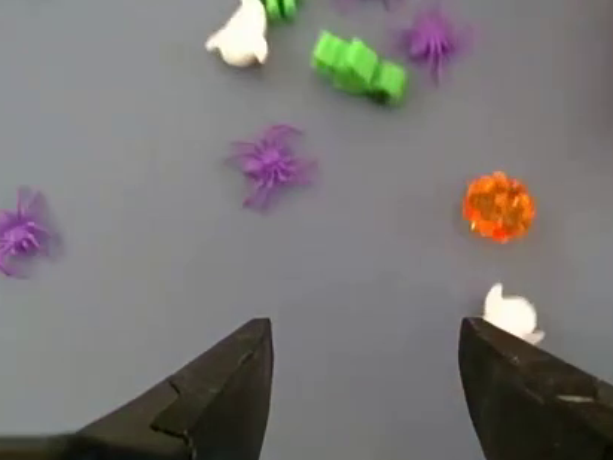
Query: If I poke the purple spider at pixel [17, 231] on its right side, will it slide toward the centre of the photo?
Result: no
Query: To bring the purple spider and the gripper together by moving only the purple spider, which way should it go in the camera view: left or right?
Result: right
